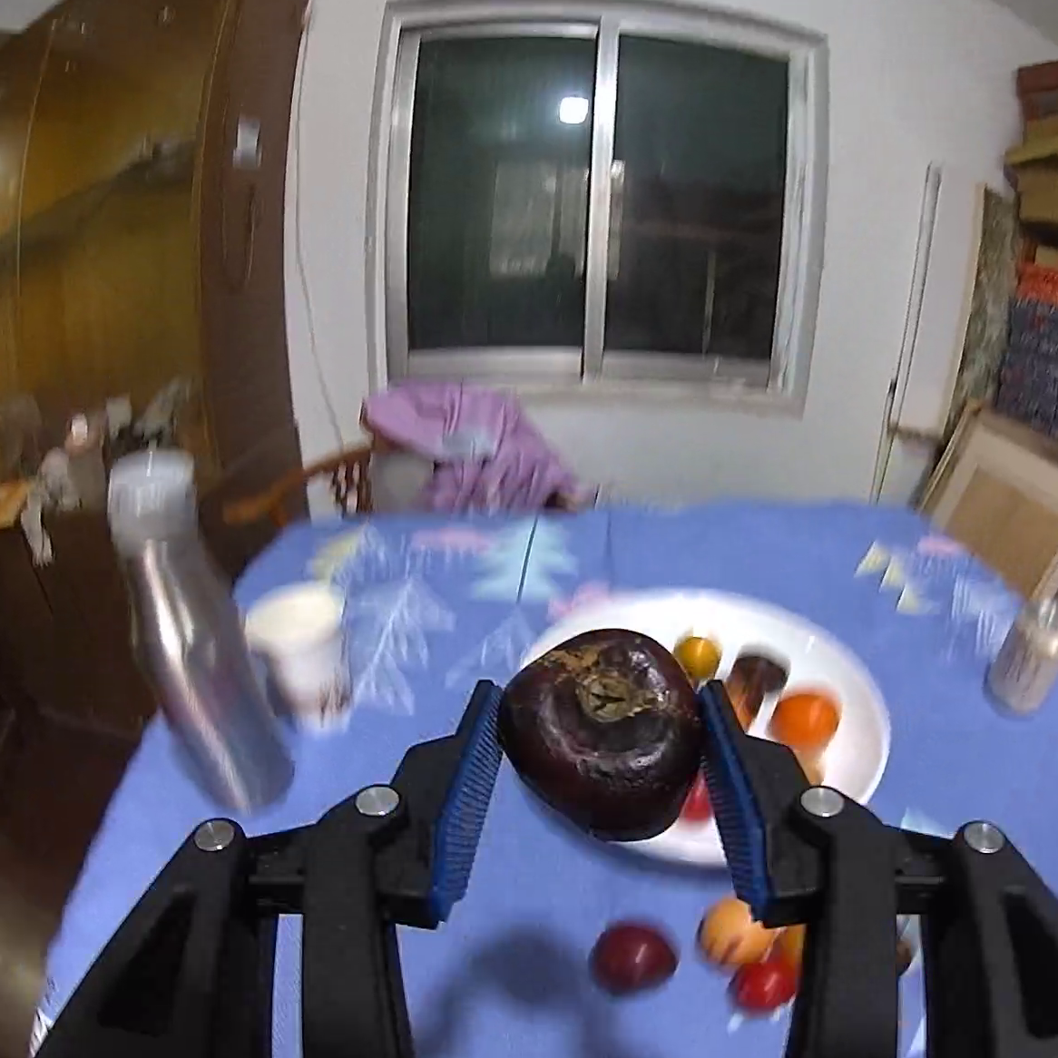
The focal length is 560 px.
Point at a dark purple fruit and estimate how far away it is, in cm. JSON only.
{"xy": [606, 732], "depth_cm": 10.8}
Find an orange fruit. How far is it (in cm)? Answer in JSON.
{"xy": [806, 719], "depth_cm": 34.0}
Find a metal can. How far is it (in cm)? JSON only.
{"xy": [1033, 655], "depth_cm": 35.8}
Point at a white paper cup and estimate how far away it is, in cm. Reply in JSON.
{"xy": [302, 655], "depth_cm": 32.6}
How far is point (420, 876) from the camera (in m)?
0.064
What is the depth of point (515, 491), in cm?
108.8
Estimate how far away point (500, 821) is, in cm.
31.0
